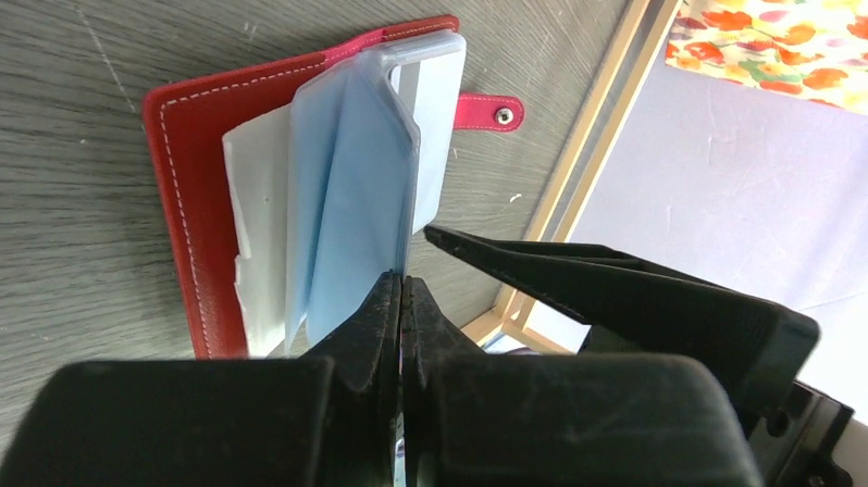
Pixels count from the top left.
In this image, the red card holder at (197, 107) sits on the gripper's left.
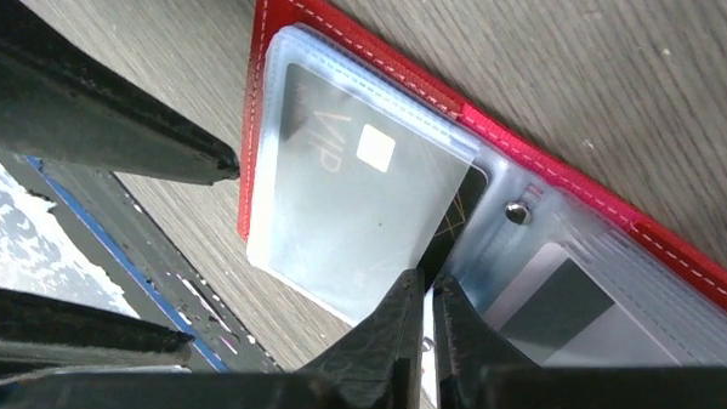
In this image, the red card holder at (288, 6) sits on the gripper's left.
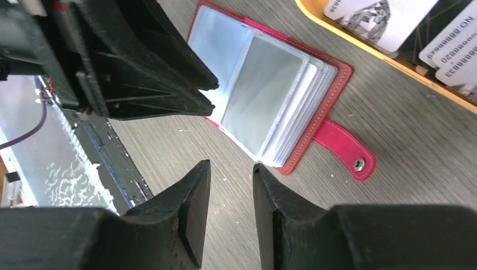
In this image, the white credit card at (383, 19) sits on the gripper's right.
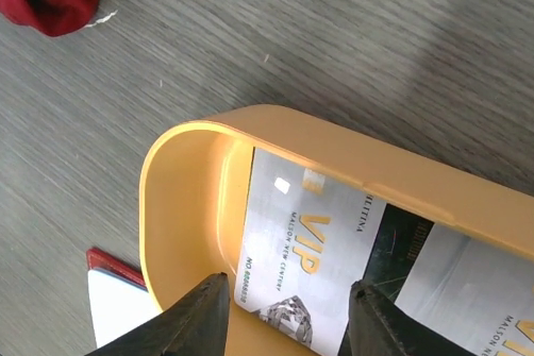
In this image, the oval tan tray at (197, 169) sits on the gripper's left.
